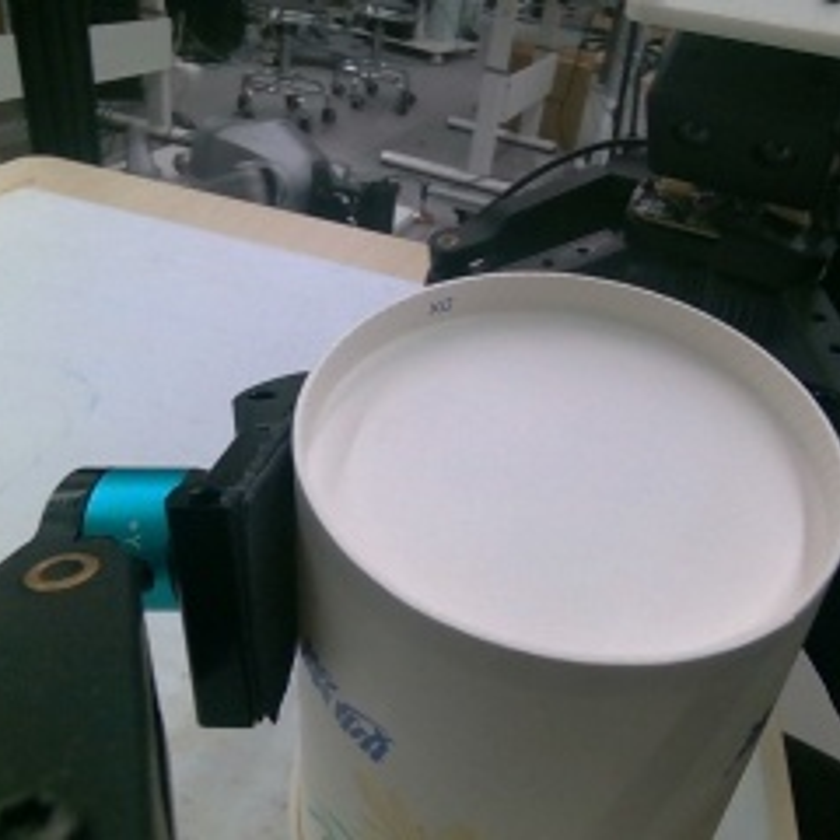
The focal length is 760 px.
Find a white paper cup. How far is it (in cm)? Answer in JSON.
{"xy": [572, 467], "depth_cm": 8.5}
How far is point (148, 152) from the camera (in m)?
2.280
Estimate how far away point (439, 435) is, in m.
0.087
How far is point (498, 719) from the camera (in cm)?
6.8
